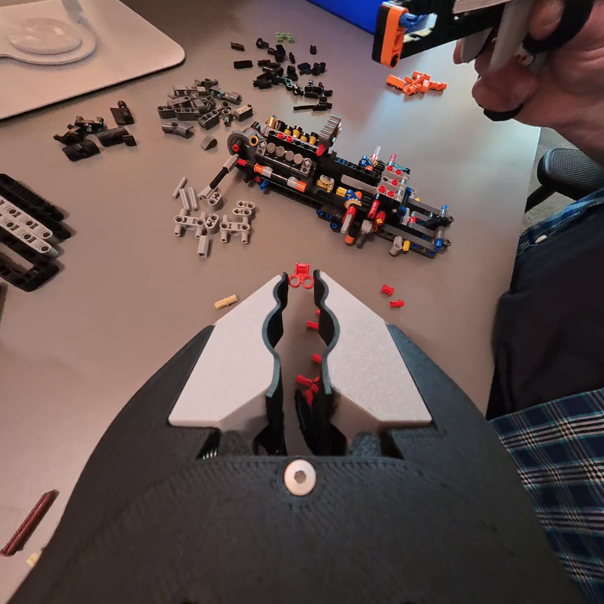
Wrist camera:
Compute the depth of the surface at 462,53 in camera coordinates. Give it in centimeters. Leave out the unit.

19.4

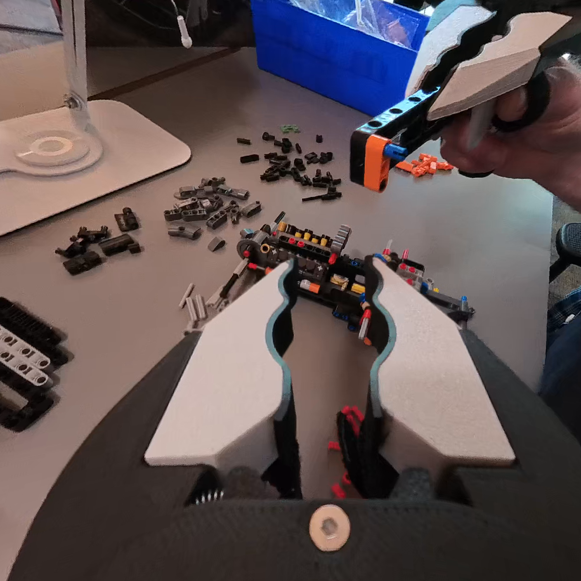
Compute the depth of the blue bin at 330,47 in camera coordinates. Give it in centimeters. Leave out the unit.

48.9

